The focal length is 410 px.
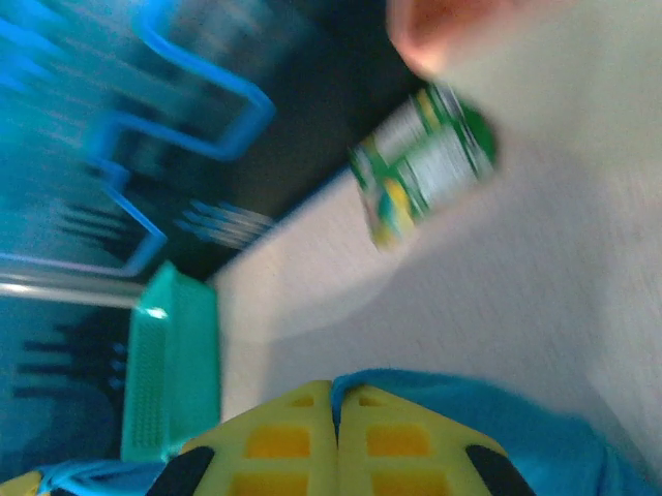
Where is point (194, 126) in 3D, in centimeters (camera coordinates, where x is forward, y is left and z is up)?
(47.9, 16.3, 14.9)

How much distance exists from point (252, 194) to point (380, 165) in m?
0.235

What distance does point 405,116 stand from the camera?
44.8cm

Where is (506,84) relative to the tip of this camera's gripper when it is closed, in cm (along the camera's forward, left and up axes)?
(10.4, -8.4, 11.7)

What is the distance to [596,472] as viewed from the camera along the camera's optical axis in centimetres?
24.6

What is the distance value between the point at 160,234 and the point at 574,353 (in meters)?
0.642

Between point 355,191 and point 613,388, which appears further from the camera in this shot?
point 355,191

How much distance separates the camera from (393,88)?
17.62 inches

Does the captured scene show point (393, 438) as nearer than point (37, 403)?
Yes

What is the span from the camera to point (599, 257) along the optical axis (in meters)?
0.295

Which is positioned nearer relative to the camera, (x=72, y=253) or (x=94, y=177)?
(x=94, y=177)

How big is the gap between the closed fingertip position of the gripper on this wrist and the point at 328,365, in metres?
0.433

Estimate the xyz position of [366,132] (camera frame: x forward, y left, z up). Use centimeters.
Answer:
(51.1, -4.3, 15.1)

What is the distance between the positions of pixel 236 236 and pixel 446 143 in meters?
0.448

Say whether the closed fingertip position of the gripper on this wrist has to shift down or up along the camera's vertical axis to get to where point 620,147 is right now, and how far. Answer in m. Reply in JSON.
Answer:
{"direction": "up", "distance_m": 0.102}

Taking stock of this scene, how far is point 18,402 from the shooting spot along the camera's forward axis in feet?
2.429

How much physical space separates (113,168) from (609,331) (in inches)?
22.69

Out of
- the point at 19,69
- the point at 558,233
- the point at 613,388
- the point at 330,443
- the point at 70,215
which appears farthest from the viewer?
the point at 70,215

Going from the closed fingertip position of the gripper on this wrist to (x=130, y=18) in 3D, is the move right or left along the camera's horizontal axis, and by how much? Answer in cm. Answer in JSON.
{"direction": "left", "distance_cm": 17.9}

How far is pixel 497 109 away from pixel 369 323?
0.973 feet

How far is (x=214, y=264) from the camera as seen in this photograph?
83.7 cm

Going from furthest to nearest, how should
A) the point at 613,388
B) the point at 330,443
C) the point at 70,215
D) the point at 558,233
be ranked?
the point at 70,215 > the point at 558,233 > the point at 613,388 > the point at 330,443

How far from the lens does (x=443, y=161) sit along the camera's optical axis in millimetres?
400

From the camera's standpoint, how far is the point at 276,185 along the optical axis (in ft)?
1.975

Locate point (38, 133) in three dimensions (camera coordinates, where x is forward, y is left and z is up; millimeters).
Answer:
(471, 346, 139)

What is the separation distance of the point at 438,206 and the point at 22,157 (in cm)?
51.3

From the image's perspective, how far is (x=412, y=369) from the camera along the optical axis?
40.8cm
